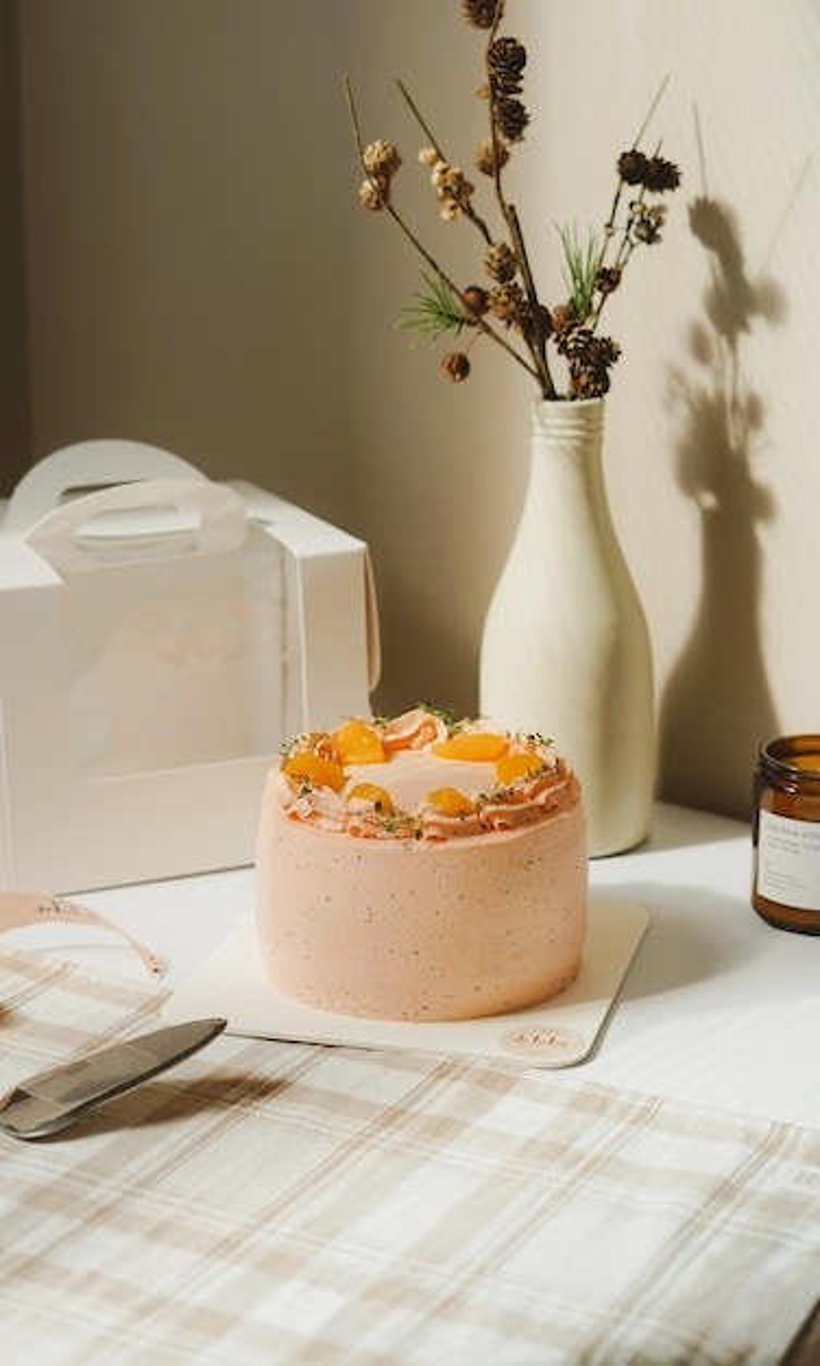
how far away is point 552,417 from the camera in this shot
1.60 meters.
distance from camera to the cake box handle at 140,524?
1.68 meters.
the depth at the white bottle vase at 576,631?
1.62 meters.
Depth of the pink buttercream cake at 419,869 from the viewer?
1.40 meters.
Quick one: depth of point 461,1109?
1.35 meters.
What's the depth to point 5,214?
2.20 meters.
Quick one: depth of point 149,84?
2.06 meters.
